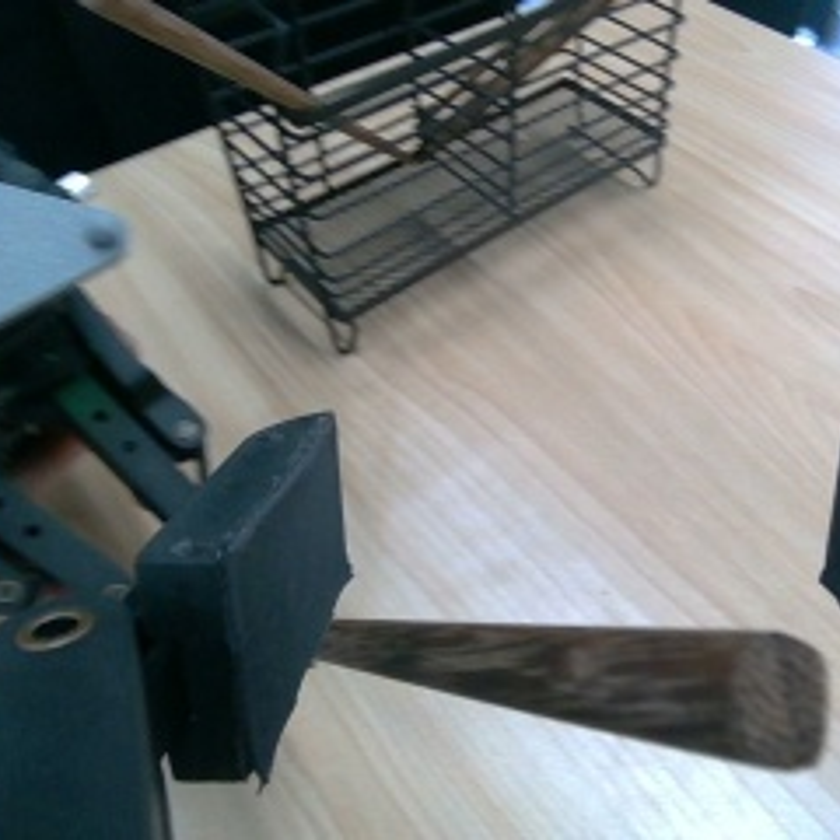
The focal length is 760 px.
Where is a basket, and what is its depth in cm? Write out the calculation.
Location: (551, 134)
Endpoints: (236, 176), (656, 176)
Size in pixels = 656 - 236 = 420 px
Physical size ≈ 24.0 cm
Distance from the camera = focal length × physical size / size in pixels = 760 × 24.0 / 420 = 43.4 cm
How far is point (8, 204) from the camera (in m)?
0.148
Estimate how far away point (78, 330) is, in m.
0.189
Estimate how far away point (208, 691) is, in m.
0.069
